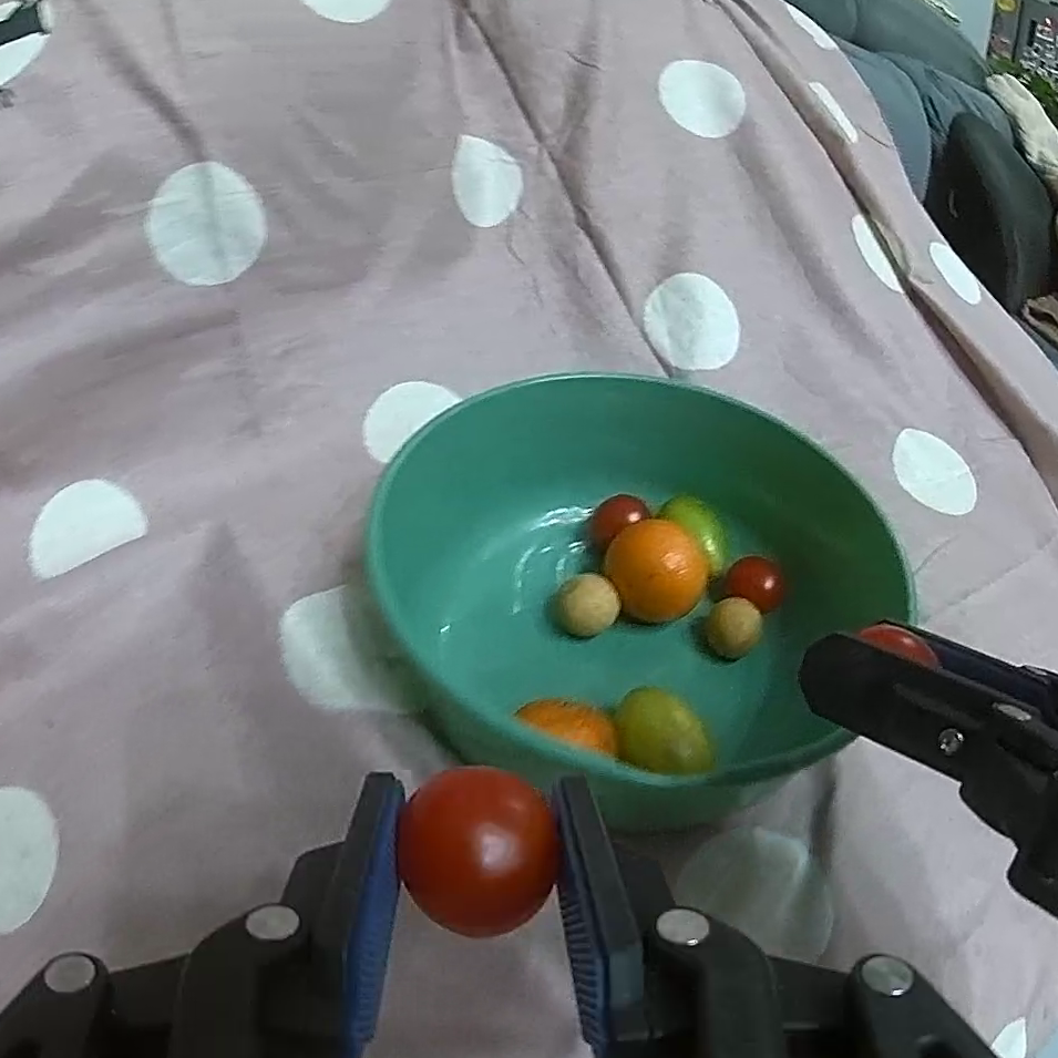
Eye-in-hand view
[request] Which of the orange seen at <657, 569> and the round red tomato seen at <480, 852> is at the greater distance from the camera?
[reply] The orange is deeper.
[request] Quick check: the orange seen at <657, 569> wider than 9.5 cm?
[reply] nope
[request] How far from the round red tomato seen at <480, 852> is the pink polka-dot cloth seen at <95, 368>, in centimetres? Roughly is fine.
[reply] ~33 cm
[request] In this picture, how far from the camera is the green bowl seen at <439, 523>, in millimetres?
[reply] About 283 mm from the camera.
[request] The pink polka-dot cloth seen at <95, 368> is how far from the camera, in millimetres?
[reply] Its depth is about 297 mm.
